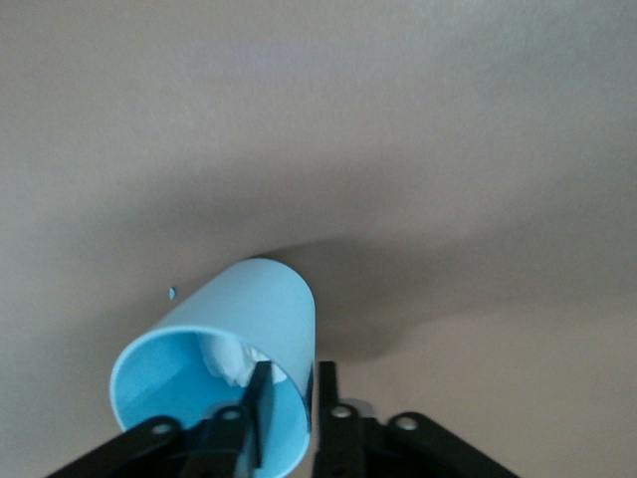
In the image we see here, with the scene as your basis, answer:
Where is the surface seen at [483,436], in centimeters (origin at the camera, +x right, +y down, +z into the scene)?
(9.9, 12.0, 23.4)

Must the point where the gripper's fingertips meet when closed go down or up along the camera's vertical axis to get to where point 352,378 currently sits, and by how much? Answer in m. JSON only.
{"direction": "down", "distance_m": 0.023}

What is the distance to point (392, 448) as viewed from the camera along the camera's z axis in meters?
0.106

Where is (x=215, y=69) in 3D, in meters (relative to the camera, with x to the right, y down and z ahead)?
(-0.049, -0.080, 0.179)

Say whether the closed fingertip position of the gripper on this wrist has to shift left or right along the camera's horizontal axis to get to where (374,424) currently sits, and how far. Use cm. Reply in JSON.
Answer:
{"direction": "right", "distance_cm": 2.7}

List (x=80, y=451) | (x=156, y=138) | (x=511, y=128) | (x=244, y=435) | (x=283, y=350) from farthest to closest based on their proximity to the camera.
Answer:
(x=80, y=451) → (x=156, y=138) → (x=511, y=128) → (x=283, y=350) → (x=244, y=435)

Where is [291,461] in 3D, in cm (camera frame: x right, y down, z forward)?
(-1.1, 8.5, 14.7)

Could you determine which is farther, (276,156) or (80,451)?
(80,451)

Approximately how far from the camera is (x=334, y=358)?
8.92 inches

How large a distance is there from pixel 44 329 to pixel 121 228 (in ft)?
0.326

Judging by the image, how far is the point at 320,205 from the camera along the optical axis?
7.72 inches

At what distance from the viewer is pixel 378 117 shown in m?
0.177

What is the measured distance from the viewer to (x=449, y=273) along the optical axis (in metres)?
0.200

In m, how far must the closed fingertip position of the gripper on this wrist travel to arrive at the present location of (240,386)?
0.050

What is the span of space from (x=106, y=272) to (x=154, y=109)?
0.341 feet

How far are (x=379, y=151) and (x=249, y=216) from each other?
2.94 inches

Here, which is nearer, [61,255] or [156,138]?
[156,138]

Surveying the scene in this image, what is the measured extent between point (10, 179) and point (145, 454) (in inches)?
7.54

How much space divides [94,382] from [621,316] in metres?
0.321

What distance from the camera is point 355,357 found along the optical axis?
8.86 inches

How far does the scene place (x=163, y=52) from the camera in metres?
0.179

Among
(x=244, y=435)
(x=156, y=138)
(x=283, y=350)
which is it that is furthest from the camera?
(x=156, y=138)

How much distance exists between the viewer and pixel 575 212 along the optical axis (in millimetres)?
180

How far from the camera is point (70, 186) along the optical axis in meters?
0.210

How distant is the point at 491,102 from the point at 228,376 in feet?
0.598

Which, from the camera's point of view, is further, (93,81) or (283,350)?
(93,81)

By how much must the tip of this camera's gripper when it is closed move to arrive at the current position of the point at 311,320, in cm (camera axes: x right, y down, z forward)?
(0.6, -2.1, 2.2)
